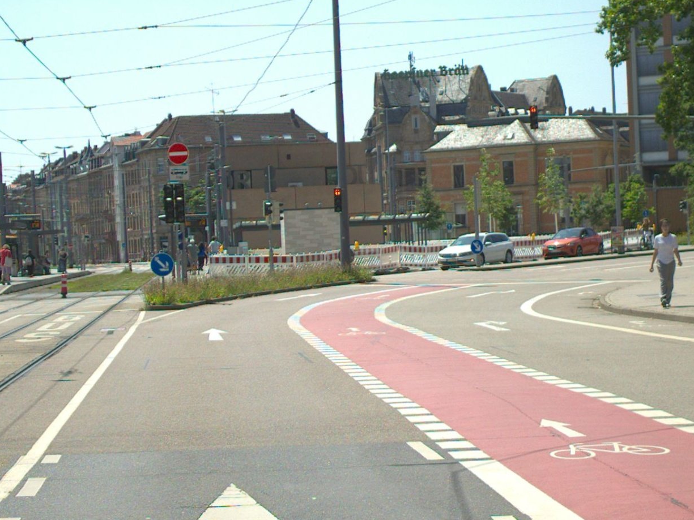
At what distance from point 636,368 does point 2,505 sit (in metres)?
11.9

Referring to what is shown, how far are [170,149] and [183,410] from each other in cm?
3543

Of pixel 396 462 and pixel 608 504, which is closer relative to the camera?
pixel 608 504

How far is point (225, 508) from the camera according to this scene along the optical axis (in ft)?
36.0

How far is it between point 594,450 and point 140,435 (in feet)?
13.0

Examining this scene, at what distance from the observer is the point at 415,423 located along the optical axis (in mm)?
16049

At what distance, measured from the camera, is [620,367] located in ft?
73.2

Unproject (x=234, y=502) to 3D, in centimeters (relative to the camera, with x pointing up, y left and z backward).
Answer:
(-140, 65, -1128)

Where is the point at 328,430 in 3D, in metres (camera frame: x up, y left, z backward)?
(-1.36, 0.15, -15.59)

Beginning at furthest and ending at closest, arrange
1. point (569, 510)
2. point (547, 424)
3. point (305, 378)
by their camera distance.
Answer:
1. point (305, 378)
2. point (547, 424)
3. point (569, 510)

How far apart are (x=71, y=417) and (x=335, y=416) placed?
249 cm

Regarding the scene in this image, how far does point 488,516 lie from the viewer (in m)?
10.5

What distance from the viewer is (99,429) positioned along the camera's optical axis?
16.2 metres

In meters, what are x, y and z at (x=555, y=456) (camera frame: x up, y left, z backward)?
(-1.34, -1.43, -13.31)

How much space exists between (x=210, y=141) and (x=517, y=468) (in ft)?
136

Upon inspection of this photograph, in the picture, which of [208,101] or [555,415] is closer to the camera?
[555,415]

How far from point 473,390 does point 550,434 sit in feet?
14.8

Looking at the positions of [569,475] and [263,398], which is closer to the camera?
[569,475]

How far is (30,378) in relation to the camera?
2326 cm

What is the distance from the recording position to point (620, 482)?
11.6 m

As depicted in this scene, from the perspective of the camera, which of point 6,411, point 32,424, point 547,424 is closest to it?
point 547,424

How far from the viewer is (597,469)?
12467mm

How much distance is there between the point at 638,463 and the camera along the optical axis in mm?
12630
